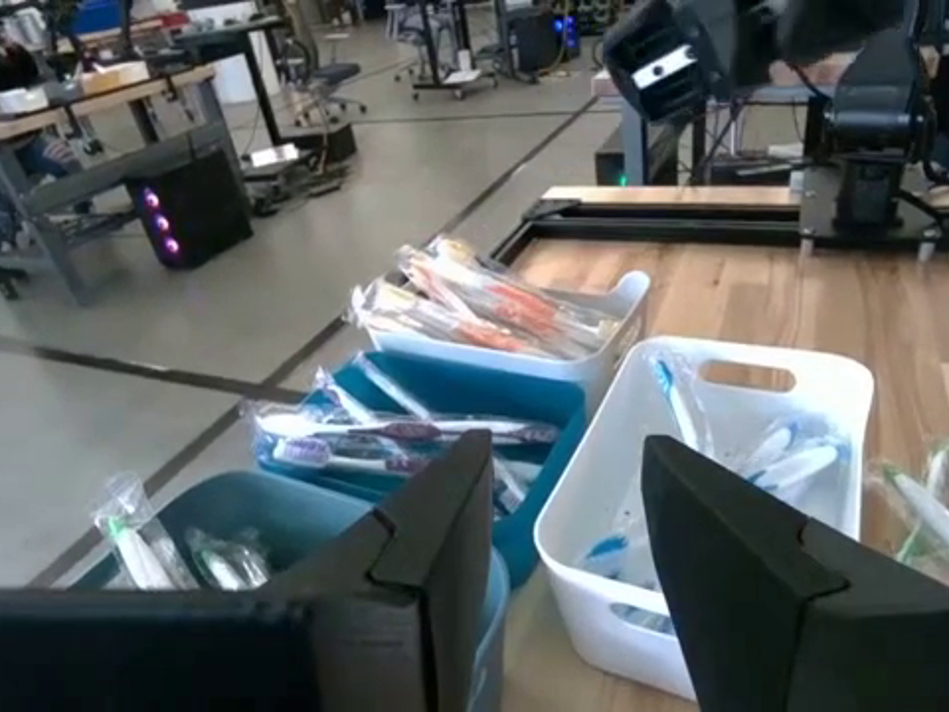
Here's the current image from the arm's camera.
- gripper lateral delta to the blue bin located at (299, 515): Left: 13.4 cm
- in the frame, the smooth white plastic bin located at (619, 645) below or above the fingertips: Below
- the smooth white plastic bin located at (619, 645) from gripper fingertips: 21.6 cm
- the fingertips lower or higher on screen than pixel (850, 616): Higher
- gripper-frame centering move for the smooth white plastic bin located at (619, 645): Right: 3.9 cm / down: 16.6 cm
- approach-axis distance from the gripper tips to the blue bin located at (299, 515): 22.0 cm
